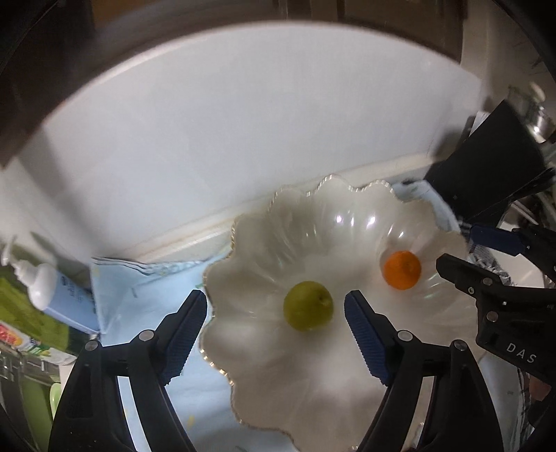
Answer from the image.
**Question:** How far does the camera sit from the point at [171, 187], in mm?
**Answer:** 192 millimeters.

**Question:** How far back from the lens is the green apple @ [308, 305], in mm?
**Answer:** 175 millimeters.

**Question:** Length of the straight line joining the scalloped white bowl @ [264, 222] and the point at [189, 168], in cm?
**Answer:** 9.6 centimeters.

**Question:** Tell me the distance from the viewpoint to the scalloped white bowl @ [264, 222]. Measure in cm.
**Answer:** 22.6 centimeters.

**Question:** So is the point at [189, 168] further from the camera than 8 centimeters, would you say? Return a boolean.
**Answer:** True

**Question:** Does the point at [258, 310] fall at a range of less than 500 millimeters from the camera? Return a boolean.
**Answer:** True

